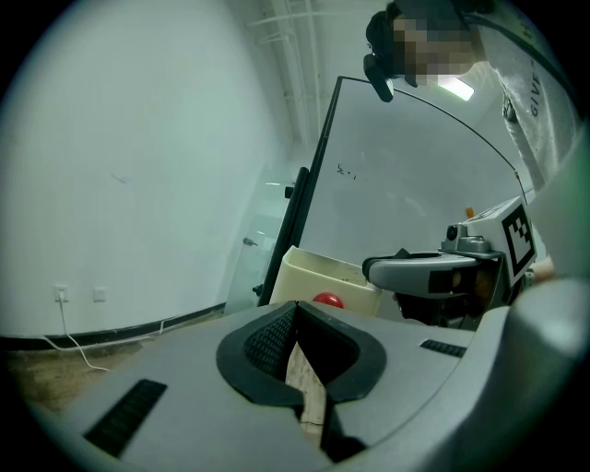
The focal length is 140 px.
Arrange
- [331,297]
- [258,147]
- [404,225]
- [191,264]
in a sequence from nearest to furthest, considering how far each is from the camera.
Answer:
[331,297]
[404,225]
[191,264]
[258,147]

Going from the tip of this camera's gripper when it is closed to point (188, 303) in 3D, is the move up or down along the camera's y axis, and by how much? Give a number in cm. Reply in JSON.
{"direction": "down", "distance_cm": 78.6}

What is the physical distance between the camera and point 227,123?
4.027 feet

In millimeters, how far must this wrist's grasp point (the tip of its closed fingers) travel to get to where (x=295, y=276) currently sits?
35

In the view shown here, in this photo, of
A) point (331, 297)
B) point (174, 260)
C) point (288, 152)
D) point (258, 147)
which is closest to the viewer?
point (331, 297)

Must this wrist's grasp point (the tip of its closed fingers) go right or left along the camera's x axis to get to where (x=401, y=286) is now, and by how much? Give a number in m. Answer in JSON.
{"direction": "right", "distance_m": 0.081}

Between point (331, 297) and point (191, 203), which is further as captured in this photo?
point (191, 203)

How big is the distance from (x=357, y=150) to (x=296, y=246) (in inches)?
10.43

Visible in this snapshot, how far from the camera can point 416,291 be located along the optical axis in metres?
0.087

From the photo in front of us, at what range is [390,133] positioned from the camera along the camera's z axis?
0.291m

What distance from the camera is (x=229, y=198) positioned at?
1.629 m

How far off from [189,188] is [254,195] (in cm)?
107.9

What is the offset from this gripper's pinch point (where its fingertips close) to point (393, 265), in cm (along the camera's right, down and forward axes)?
(7.5, -2.7, -0.6)

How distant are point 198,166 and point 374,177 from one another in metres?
1.501

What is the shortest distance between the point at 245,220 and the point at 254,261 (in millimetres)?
651

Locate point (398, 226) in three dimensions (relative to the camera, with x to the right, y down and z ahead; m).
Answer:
(0.207, -0.016, 0.242)

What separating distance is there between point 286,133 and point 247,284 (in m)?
2.906

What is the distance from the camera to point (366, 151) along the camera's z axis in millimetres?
282

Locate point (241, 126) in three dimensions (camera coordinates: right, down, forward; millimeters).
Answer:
(-682, -1366, 1447)

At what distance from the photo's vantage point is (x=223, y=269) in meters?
1.795

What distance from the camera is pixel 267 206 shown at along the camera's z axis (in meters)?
2.442

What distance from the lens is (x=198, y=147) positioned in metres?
1.039

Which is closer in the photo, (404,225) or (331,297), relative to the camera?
(331,297)

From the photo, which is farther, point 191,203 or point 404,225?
point 191,203

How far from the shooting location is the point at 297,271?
0.466 feet

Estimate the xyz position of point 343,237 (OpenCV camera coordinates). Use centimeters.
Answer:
(8.8, 0.6, 25.0)

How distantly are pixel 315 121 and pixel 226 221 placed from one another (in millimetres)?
2557
